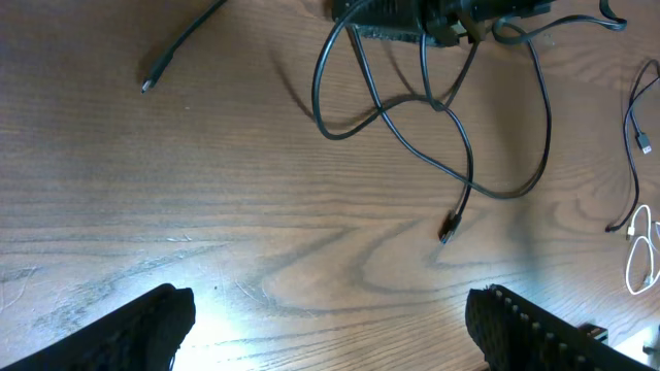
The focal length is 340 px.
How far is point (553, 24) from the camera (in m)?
0.472
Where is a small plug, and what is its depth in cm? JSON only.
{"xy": [450, 226], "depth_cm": 36.9}
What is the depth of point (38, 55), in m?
0.192
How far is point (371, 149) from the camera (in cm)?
31.4
